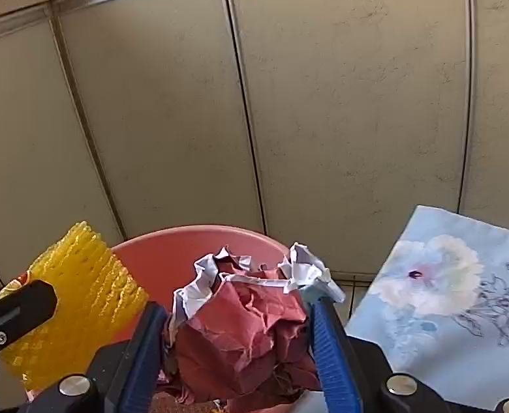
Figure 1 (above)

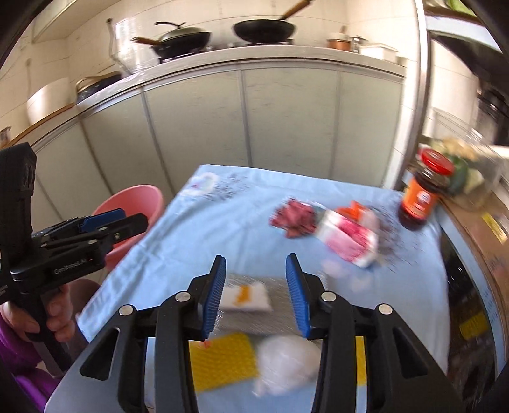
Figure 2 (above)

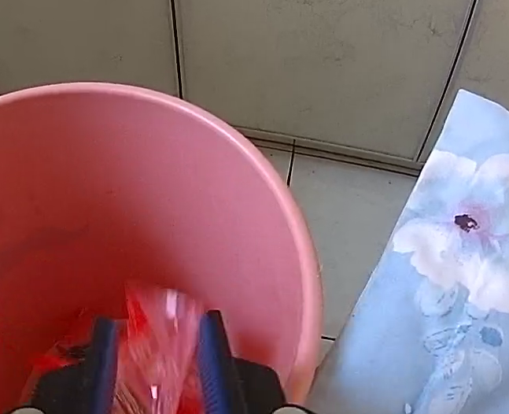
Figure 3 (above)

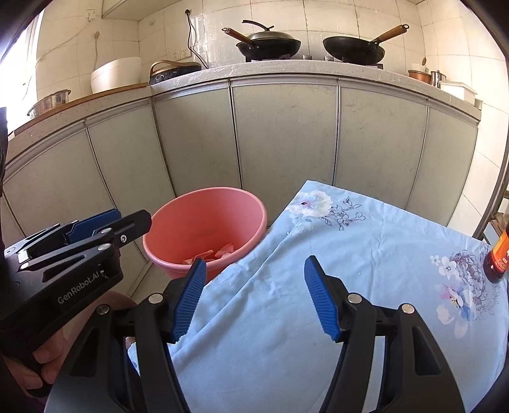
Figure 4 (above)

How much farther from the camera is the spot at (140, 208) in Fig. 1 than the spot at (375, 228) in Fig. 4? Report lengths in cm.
64.3cm
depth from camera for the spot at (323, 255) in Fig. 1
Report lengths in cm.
about 85.4cm
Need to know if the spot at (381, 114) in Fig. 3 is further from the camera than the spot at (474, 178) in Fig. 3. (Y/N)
Y
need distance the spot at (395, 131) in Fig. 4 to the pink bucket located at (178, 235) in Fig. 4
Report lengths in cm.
about 80.7cm
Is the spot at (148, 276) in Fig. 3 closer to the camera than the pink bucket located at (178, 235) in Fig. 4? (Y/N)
Y
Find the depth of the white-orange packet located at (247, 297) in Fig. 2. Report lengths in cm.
about 19.8cm
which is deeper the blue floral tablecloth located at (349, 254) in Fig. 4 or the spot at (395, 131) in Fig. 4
the spot at (395, 131) in Fig. 4
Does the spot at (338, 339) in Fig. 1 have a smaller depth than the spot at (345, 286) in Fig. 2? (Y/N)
Y
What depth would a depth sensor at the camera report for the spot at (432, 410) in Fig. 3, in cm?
about 14.9cm
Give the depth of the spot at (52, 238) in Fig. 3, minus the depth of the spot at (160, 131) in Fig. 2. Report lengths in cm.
-41.1cm
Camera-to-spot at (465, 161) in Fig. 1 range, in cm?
about 64.6cm
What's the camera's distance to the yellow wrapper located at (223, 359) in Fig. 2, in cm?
about 15.3cm
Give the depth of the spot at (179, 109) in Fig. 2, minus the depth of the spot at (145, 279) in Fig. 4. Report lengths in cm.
-11.1cm
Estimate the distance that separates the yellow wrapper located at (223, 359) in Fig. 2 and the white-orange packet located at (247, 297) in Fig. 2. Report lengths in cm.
about 7.5cm
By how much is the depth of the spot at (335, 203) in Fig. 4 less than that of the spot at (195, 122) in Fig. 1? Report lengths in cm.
41.9cm
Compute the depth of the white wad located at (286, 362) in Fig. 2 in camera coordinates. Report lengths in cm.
about 12.7cm
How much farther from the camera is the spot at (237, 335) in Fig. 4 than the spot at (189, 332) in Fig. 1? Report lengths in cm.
6.6cm
